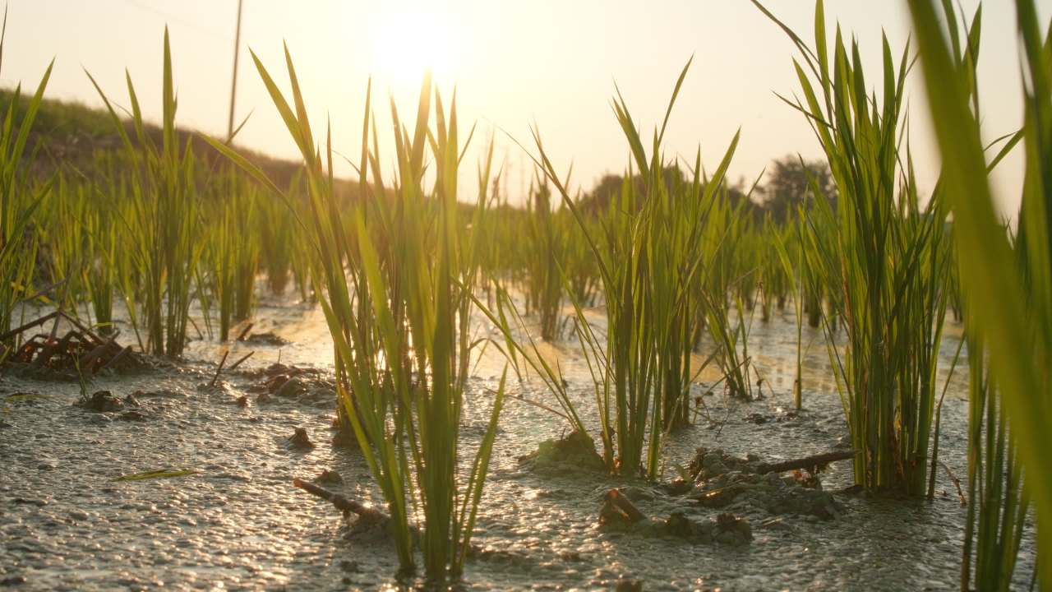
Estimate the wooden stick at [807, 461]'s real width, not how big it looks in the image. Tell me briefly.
Looks like 0.010m.
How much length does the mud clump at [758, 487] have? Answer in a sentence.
I make the mud clump at [758, 487] about 0.107m.
